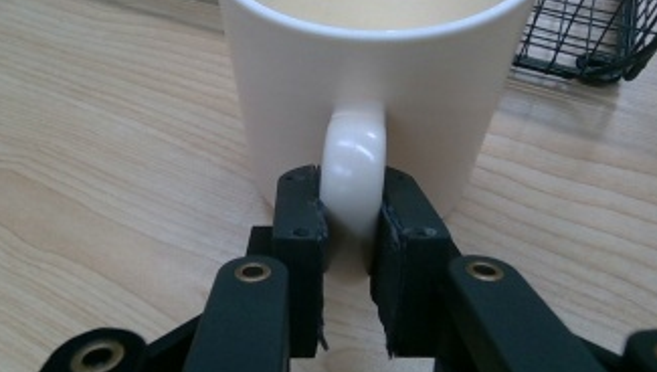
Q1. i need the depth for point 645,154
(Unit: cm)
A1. 18.0 centimeters.

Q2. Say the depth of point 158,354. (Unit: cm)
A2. Roughly 6.1 centimeters.

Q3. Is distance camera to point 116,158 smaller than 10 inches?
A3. yes

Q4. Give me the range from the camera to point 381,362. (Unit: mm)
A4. Depth: 136 millimeters.

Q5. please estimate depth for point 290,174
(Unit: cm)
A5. Point 290,174 sits about 9.5 centimeters away.

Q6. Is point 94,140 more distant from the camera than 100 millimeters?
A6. yes

